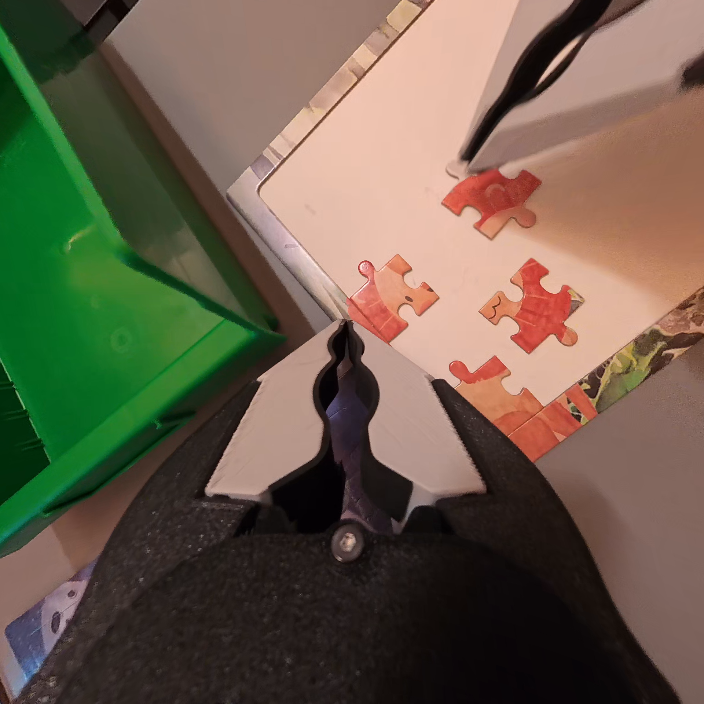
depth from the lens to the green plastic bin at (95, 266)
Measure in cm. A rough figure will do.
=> 19 cm
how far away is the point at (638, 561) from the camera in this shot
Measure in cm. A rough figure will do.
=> 13 cm
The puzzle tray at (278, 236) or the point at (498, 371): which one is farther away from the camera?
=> The puzzle tray at (278, 236)
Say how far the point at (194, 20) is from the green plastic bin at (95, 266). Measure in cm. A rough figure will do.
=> 17 cm
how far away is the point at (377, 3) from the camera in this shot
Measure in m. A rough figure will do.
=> 0.16 m
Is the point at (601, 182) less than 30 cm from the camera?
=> Yes
